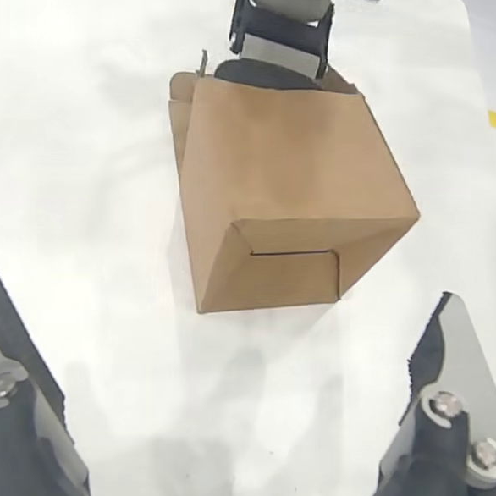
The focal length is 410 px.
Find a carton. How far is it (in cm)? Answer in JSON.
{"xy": [288, 179], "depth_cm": 16.1}
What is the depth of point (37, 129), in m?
0.248
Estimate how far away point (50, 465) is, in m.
0.067
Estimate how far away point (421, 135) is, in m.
0.330
